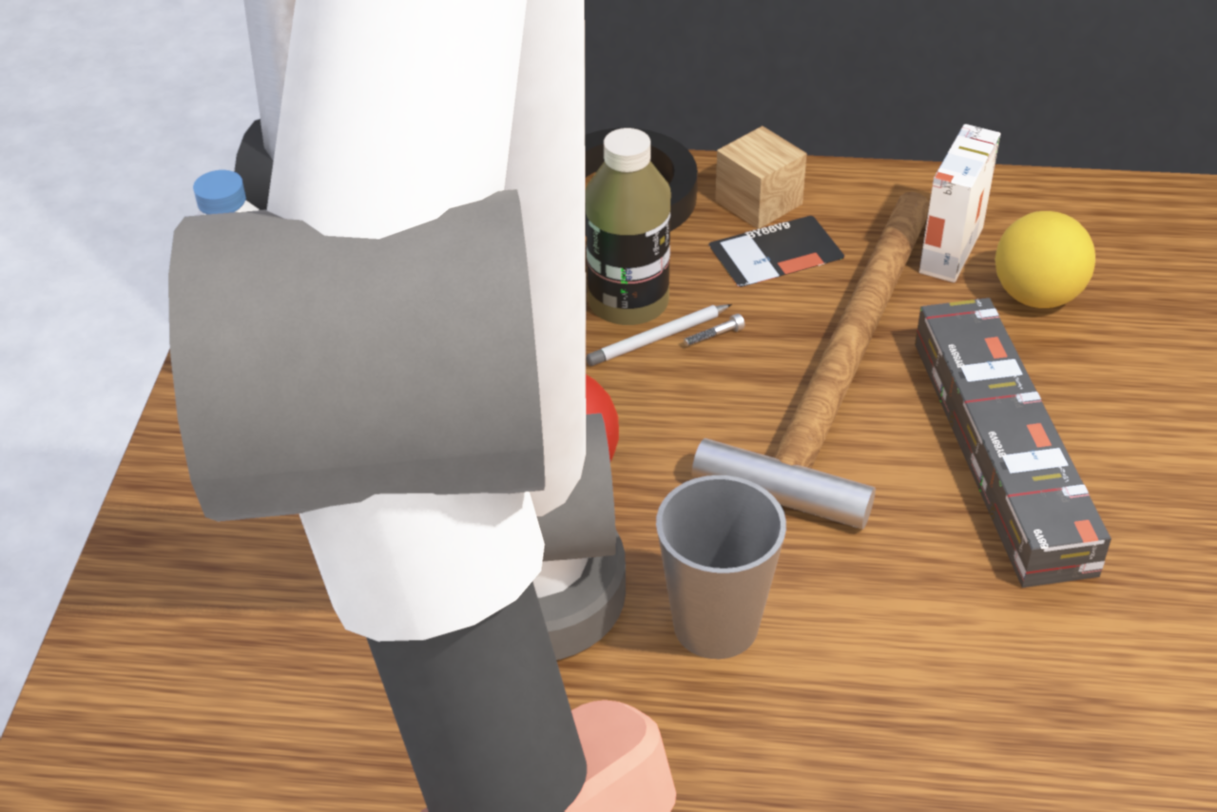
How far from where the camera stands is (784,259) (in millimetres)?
1181

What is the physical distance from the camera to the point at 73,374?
2.41 meters

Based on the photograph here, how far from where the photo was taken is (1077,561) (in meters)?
0.95

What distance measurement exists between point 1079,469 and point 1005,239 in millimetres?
179

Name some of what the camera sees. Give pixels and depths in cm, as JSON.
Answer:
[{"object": "pen", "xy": [654, 334], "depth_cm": 111.5}, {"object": "hammer", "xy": [828, 392], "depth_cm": 104.8}]

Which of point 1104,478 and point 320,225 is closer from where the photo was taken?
point 320,225

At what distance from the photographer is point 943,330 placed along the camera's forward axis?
3.515ft

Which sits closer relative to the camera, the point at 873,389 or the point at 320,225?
the point at 320,225

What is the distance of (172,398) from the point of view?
108.9 centimetres

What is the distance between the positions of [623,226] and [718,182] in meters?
0.17

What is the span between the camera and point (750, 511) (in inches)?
35.95

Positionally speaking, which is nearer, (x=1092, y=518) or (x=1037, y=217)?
(x=1092, y=518)

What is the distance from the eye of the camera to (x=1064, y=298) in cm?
110.9

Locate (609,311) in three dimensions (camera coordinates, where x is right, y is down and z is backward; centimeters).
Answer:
(0.1, -6.5, -112.9)

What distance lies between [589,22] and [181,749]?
0.90m

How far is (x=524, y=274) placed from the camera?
395 millimetres

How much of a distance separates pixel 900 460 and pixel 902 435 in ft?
0.07

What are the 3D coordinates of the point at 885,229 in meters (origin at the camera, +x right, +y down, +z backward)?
(0.199, -0.127, -1.172)
